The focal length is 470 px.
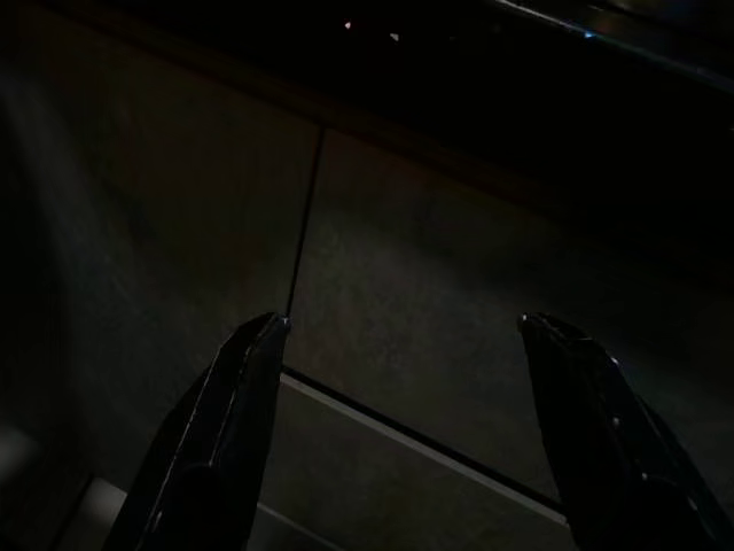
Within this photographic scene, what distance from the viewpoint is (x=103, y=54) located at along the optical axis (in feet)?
0.728

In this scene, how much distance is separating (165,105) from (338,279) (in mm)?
119

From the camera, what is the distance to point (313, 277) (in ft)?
0.800

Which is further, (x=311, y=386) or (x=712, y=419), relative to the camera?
(x=311, y=386)

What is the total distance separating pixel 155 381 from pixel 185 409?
1.080 ft

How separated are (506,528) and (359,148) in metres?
0.249

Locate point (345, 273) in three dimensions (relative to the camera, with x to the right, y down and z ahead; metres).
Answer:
(-0.014, 0.000, 0.235)

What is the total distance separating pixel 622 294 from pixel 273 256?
16.5cm

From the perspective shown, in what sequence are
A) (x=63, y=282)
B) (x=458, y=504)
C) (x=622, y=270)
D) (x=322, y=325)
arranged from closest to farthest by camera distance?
(x=622, y=270)
(x=322, y=325)
(x=458, y=504)
(x=63, y=282)

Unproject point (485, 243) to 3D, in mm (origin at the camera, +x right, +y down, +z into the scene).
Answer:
(47, -13, 196)

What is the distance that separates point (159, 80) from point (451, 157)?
0.470 feet

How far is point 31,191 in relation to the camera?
0.298m

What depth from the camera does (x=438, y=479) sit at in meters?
0.292

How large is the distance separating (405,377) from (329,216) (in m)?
0.099

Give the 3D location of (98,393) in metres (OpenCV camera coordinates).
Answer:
(-0.247, 0.106, 0.414)

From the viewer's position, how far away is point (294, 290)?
0.837 ft

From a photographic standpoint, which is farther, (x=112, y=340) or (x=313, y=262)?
(x=112, y=340)

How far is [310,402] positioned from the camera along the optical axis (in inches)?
11.84

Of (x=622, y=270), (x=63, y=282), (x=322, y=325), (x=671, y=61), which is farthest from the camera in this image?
(x=63, y=282)

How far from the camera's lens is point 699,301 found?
17.5 cm

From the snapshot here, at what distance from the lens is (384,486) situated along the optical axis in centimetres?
31.9

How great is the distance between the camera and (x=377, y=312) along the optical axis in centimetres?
24.0

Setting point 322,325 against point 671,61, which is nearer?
point 671,61
